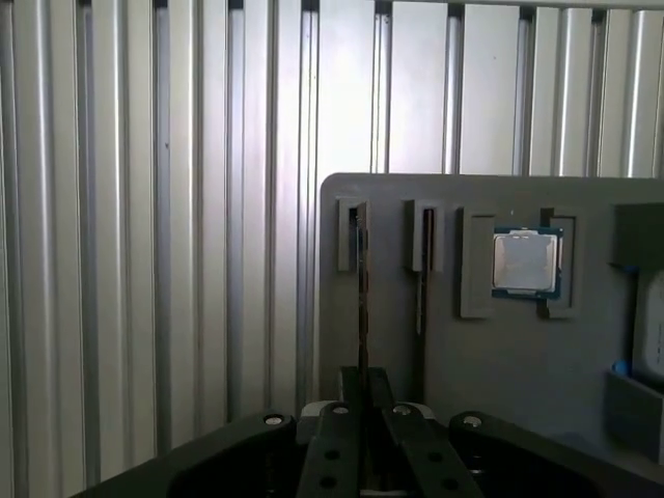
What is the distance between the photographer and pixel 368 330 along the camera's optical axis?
0.724 ft

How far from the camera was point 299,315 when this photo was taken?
0.740ft

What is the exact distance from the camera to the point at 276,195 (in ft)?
0.727

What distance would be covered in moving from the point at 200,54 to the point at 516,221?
0.190 m

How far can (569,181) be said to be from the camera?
21.8cm

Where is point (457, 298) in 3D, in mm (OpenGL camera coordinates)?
(67, -24, -220)

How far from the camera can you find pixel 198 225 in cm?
22.2

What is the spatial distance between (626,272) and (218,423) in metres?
0.240

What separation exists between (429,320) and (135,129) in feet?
0.616

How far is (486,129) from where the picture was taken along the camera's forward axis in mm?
222

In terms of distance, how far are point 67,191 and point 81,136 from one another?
0.030m

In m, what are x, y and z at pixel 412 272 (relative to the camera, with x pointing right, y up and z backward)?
(0.042, -0.010, -0.217)

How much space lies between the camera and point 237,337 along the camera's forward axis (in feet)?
0.744

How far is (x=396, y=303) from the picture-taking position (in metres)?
0.220
